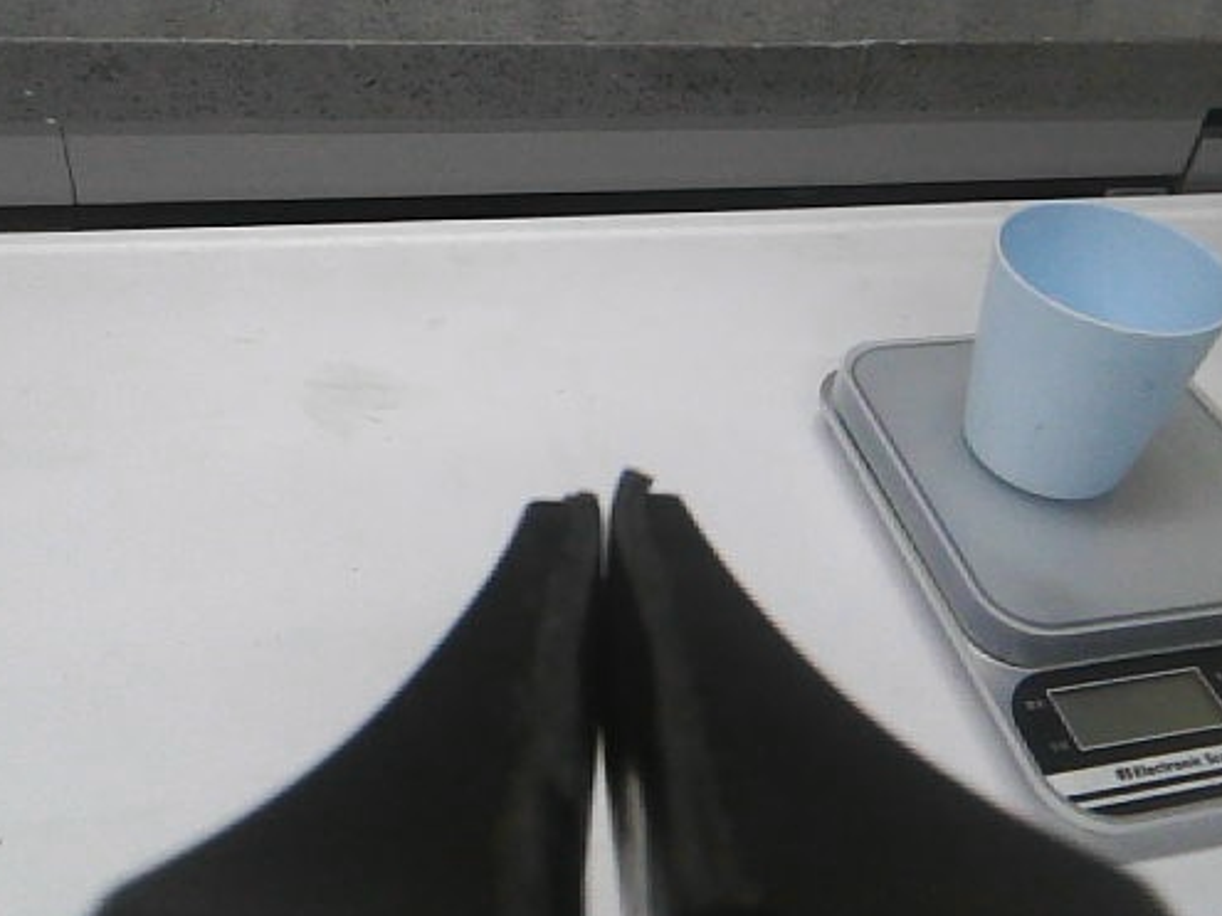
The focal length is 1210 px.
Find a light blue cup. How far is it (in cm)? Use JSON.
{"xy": [1047, 401], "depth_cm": 39.0}
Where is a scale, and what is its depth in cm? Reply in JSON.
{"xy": [1178, 665], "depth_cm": 38.3}
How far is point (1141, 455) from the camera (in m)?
0.440
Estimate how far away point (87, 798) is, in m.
0.343
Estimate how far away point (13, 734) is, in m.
0.357
